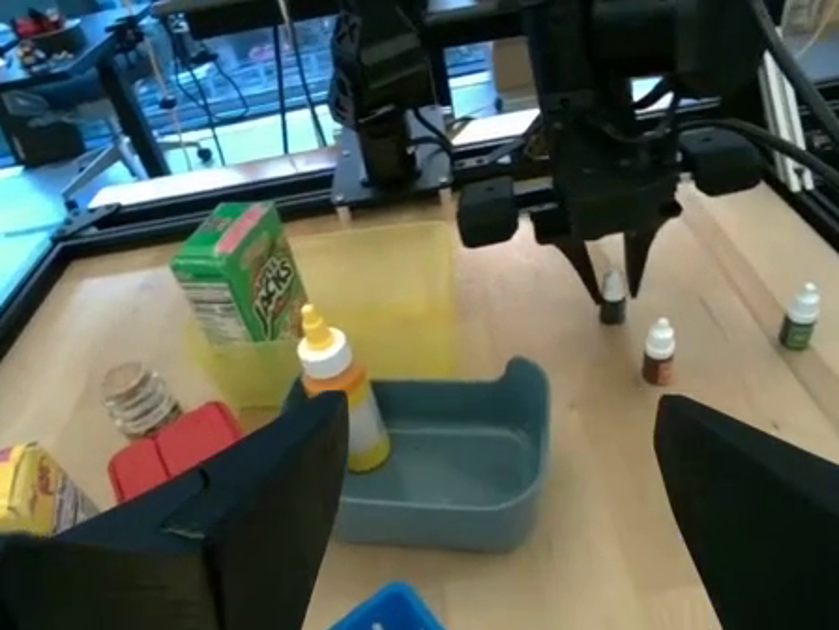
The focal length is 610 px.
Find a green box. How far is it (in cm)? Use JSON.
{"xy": [236, 272], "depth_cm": 38.1}
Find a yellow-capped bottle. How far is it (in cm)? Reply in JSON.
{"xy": [336, 374], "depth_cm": 33.1}
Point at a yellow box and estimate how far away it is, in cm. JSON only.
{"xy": [8, 492], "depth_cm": 25.2}
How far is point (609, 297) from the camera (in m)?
0.434
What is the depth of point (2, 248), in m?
2.665
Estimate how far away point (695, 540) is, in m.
0.092
